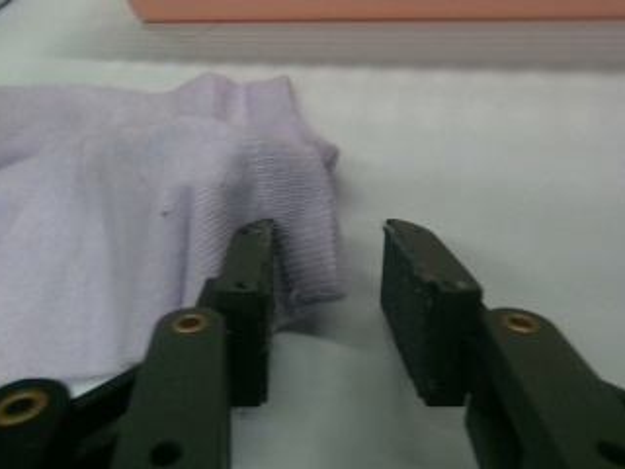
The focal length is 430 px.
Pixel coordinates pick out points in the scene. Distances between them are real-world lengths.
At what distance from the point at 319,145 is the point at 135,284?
7.3 cm

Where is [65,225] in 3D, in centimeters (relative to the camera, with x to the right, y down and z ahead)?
(-7.7, -0.3, 12.8)

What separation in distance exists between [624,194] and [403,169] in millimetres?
60

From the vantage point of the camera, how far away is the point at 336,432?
0.10m

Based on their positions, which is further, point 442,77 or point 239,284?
point 442,77

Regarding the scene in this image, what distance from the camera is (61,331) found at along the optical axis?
10.5 cm

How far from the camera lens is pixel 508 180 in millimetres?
128

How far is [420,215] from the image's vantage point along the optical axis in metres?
0.13

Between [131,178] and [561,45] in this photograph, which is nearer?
[131,178]

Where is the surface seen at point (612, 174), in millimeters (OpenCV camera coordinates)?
(85, -17, 123)

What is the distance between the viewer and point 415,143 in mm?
142

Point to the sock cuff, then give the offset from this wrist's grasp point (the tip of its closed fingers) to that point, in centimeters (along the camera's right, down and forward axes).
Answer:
[303, 243], offset (-0.6, -0.4, -1.2)

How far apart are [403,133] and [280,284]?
0.07m

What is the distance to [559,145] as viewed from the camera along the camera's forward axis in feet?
0.43

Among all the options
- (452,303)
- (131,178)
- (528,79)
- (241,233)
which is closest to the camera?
(452,303)

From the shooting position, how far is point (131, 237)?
0.11 m

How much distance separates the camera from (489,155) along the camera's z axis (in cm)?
13.4

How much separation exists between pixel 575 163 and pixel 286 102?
96mm
